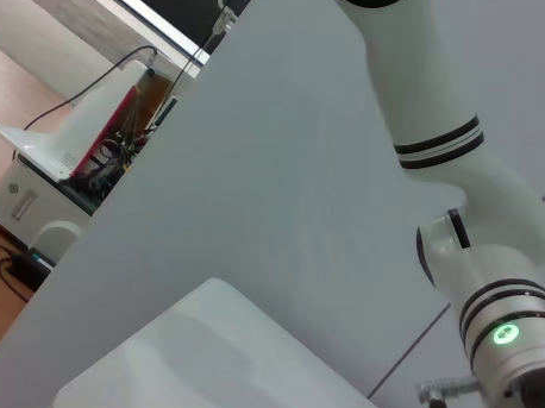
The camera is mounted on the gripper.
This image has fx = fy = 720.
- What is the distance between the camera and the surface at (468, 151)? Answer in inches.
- Approximately 17.5in
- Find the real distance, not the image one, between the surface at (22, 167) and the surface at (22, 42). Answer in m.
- Approximately 1.656m
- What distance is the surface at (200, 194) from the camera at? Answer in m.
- Approximately 0.837m
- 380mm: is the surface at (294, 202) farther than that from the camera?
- Yes
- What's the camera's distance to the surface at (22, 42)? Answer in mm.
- Approximately 3720mm
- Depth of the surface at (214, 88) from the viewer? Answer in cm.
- Approximately 81.4cm
